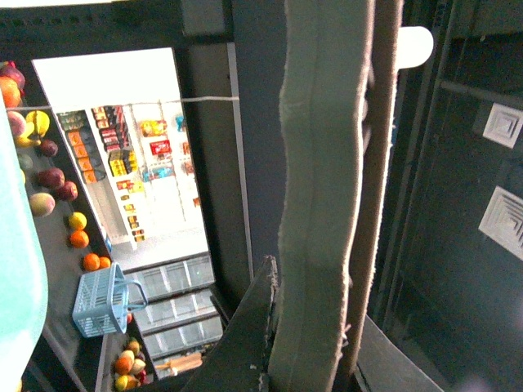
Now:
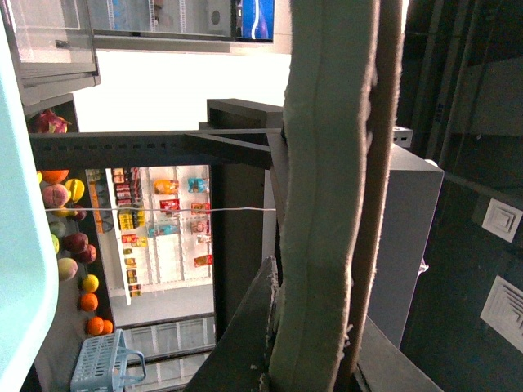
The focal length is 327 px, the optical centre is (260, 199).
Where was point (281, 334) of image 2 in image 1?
on the gripper
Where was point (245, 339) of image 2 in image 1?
on the gripper
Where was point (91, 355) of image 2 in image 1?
[90, 288]
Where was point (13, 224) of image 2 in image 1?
out of view
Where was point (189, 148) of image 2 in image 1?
[121, 19]
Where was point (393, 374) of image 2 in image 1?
on the gripper
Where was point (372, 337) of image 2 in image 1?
on the gripper
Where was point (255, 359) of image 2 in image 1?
on the gripper
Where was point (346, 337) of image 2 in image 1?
on the gripper
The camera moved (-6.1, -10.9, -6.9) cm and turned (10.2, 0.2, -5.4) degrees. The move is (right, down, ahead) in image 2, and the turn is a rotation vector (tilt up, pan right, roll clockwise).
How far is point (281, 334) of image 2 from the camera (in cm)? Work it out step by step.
Same point in image 1: it moves with the camera, so can't triangulate
Depth by eye ≈ 6.0 cm
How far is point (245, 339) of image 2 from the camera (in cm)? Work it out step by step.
Same point in image 1: it moves with the camera, so can't triangulate
Depth by eye ≈ 6.8 cm
